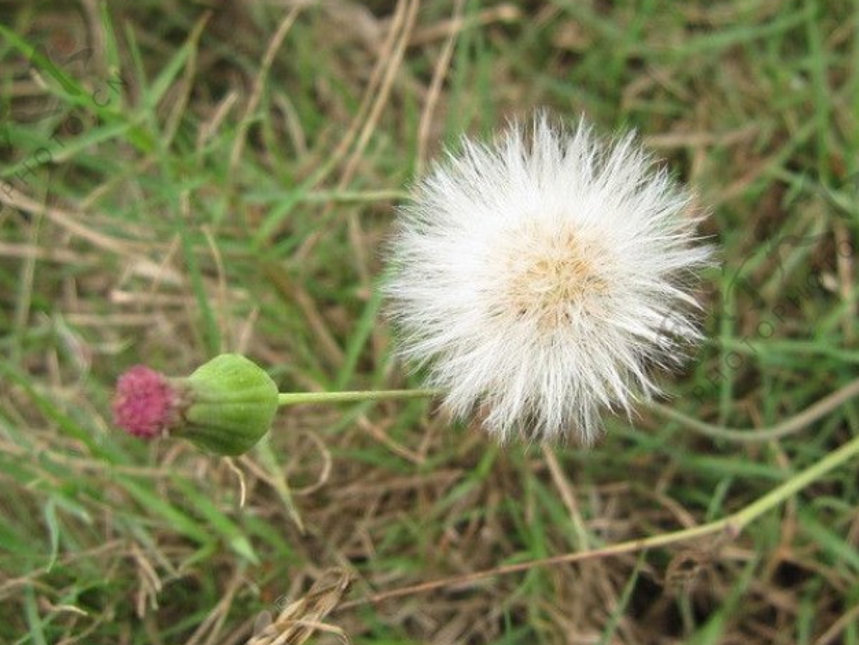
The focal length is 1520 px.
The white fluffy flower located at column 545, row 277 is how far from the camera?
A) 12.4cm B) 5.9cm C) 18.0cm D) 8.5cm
A)
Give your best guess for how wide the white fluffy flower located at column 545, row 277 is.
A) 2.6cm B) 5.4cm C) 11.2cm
A)
